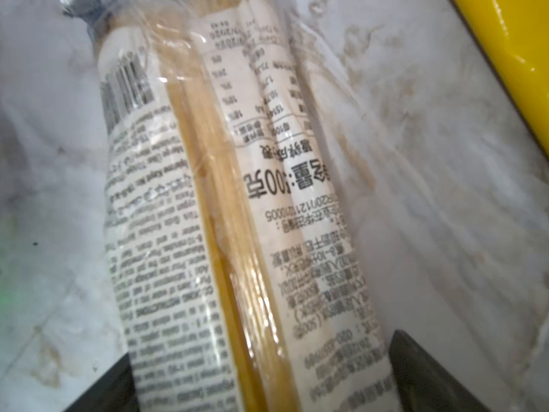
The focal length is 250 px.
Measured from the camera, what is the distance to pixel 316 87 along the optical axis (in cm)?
11.5

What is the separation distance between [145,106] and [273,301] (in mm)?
68

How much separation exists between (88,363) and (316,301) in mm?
92

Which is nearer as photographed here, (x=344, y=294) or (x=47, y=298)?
(x=344, y=294)

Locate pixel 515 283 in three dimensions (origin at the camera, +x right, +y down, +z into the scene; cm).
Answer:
(9.7, 2.9, 10.2)

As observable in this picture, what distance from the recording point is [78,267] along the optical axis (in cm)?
10.5

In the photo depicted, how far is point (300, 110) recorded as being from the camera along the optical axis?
0.298ft

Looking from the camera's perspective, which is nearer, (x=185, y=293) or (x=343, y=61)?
(x=185, y=293)

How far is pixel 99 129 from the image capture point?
0.371 ft

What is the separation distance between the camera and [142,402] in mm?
70

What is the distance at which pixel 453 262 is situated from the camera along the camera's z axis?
10.4 centimetres

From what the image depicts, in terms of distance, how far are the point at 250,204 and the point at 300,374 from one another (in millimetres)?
45

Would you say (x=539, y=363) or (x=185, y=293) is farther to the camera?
(x=539, y=363)

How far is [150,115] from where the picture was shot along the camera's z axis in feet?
0.26

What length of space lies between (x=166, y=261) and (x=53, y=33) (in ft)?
0.42

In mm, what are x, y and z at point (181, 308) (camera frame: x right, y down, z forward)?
(-25, 26, 69)

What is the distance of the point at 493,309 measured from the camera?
0.332ft

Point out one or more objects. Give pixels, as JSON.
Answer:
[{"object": "clear bag", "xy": [233, 172]}]
